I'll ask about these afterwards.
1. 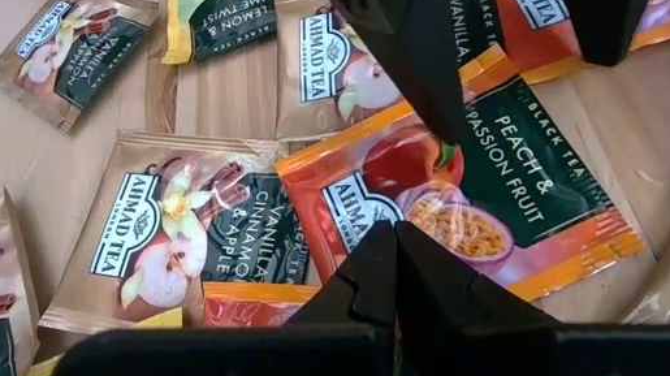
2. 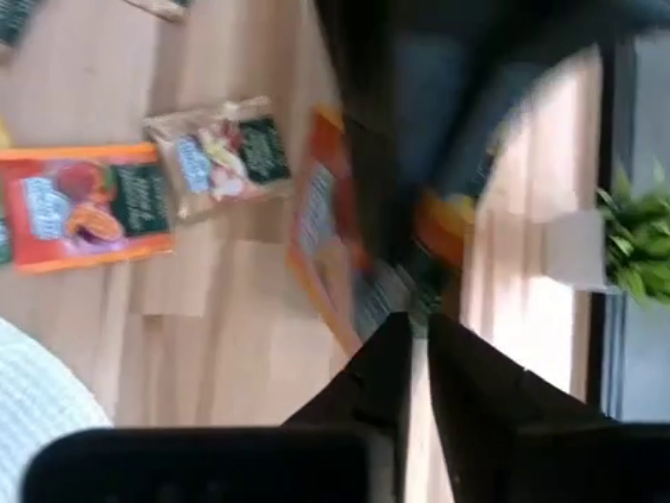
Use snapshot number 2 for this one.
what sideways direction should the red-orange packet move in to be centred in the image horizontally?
Right
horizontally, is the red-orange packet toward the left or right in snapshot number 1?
Right
